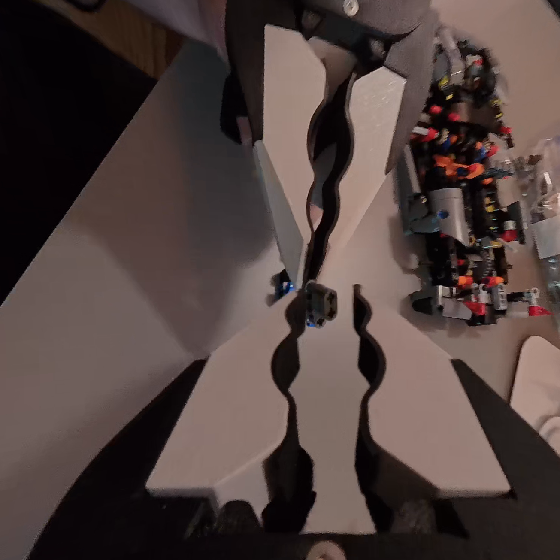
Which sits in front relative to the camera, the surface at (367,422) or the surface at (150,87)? The surface at (367,422)
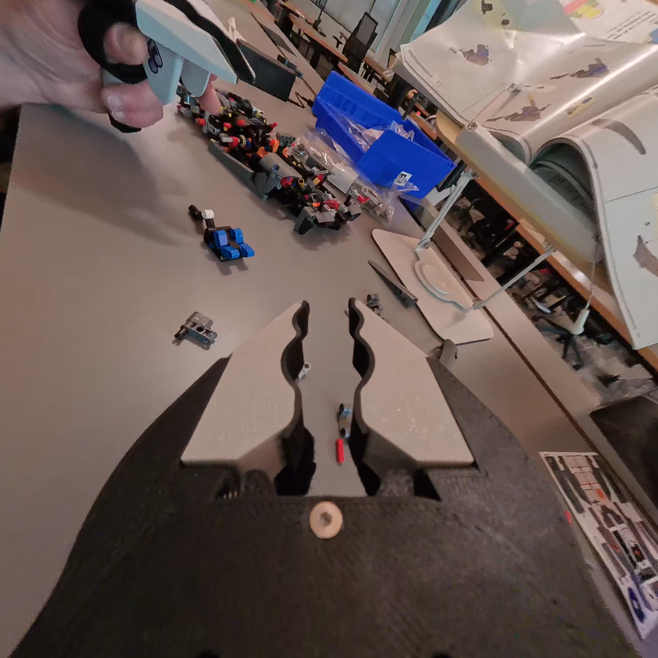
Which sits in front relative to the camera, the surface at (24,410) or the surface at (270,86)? The surface at (24,410)
